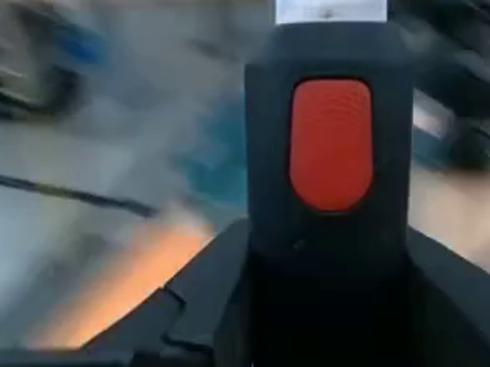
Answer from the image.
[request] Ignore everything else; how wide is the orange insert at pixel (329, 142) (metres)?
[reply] Maybe 0.013 m.
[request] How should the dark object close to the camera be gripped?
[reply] By its sides, gently but firmly
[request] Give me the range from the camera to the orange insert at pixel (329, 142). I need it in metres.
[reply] Around 0.084 m.
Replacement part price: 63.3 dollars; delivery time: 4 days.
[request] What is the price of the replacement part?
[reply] 63.3 dollars
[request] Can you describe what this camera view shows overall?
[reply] A dark device or handle with a rounded panel on its face fills the right of centre, close to the camera and fairly sharp. Behind it, the background is heavily blurred, with grey, teal and orange patches and some dark shapes. Dark gripper-like parts spread out along the bottom.
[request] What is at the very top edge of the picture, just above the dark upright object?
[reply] A pale white or light grey piece
